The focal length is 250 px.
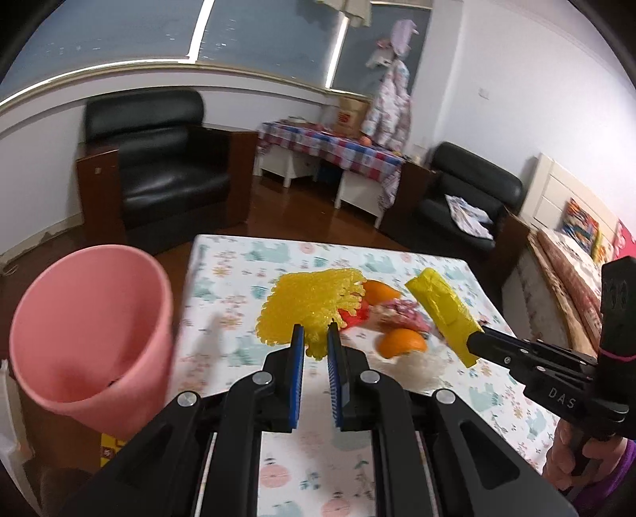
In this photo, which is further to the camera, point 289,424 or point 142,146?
point 142,146

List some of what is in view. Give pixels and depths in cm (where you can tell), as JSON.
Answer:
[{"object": "yellow foam net", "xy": [310, 304]}, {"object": "black armchair", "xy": [167, 175], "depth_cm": 93.3}, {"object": "pink bin", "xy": [87, 330]}, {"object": "checked cloth", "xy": [334, 149], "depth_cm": 163.1}, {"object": "floral cloth", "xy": [318, 457], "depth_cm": 15.8}]

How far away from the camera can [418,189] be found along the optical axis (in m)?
1.37

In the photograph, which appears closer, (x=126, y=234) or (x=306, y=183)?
(x=126, y=234)

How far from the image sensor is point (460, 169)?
5.153ft

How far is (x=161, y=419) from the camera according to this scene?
0.05 meters

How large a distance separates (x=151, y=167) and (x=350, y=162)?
1.29 meters

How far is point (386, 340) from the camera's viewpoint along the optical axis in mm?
265

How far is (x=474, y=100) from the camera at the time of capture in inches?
53.59

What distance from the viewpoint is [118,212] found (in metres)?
0.71

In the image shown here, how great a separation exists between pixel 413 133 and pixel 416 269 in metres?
1.85

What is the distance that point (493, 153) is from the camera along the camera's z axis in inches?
58.06

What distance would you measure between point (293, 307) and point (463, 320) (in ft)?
0.45

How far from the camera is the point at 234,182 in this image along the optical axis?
45.45 inches

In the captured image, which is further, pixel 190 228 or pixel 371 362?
pixel 190 228

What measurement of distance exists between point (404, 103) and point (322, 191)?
1094mm

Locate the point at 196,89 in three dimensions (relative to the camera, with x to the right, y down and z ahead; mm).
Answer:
(-837, -1261, 1206)

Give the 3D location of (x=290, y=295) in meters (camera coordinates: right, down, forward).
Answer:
(-0.015, 0.014, 0.140)
